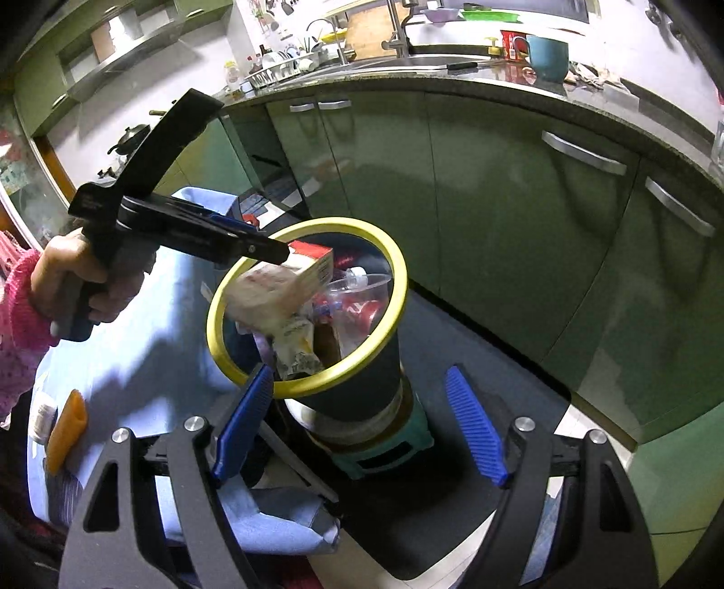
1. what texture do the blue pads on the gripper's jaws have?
ridged, with fine parallel lines
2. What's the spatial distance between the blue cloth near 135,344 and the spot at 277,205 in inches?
66.5 in
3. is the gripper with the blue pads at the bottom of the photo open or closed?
it's open, with its two blue pads spread well apart.
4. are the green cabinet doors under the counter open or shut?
they're shut
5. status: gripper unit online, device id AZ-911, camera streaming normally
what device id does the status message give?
the device id is AZ-911.
